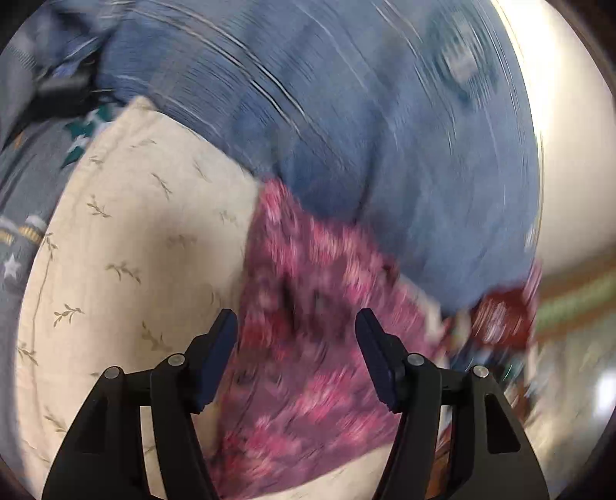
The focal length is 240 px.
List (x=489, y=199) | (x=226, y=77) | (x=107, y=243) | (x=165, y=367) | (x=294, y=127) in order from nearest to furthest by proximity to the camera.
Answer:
1. (x=165, y=367)
2. (x=107, y=243)
3. (x=226, y=77)
4. (x=294, y=127)
5. (x=489, y=199)

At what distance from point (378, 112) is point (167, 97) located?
0.754 feet

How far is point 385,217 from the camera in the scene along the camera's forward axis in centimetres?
33.9

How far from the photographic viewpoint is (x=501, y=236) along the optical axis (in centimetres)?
38.3

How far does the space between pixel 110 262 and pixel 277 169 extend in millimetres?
214

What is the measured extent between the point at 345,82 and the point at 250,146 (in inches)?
5.04

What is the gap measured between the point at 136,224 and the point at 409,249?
40.7 centimetres

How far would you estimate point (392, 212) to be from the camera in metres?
0.330

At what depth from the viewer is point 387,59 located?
17.1cm

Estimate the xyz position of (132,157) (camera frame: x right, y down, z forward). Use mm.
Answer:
(-122, -70, 133)

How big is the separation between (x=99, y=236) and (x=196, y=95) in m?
0.179

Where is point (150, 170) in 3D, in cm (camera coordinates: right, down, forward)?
(-10.8, -6.1, 14.2)

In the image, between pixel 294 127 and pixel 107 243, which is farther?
pixel 294 127

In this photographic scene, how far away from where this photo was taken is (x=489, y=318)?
20.68 inches

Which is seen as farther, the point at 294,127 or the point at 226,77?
the point at 294,127

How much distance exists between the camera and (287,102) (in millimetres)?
210

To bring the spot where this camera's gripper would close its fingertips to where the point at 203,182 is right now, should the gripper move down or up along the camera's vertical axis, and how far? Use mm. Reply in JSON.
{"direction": "up", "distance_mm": 92}

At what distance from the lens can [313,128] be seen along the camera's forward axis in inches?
9.28

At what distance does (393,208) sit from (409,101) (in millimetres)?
159

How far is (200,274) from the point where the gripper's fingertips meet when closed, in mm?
72

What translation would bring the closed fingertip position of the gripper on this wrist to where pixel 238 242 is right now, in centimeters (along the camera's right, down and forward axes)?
(-4.7, -4.3, 5.2)

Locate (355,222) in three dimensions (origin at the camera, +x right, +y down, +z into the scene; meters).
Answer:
(0.086, -0.046, 0.347)

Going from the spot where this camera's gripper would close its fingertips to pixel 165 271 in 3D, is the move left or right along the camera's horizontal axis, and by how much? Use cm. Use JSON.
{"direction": "left", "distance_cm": 8.3}

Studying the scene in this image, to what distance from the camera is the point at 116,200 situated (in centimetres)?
11.8

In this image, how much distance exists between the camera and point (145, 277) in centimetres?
12.1

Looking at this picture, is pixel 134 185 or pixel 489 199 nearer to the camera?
pixel 134 185

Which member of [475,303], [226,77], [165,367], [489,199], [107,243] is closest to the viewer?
[165,367]
